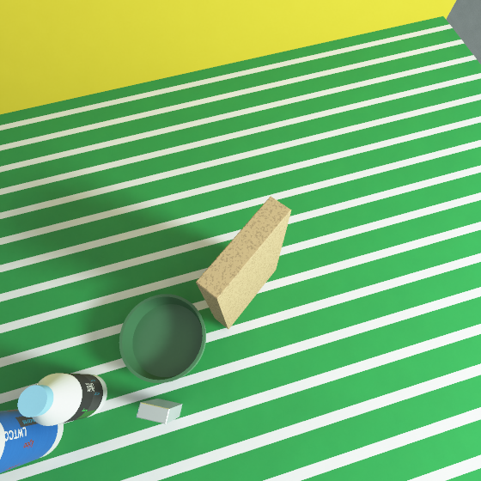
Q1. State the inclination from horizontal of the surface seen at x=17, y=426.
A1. 90°

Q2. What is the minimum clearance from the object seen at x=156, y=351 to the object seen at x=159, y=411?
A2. 2.0 cm

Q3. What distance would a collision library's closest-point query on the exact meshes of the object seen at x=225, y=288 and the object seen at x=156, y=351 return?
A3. 1.5 cm

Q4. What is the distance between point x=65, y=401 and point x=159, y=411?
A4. 10.3 cm

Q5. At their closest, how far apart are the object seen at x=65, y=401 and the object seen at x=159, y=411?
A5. 7.0 cm

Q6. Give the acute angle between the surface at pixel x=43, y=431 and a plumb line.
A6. 0°

